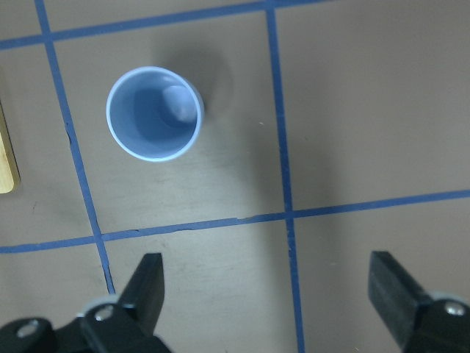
From the hand's current position, the cup is to the left.
Along where the gripper points, the separation between its tips and the cup is nine inches.
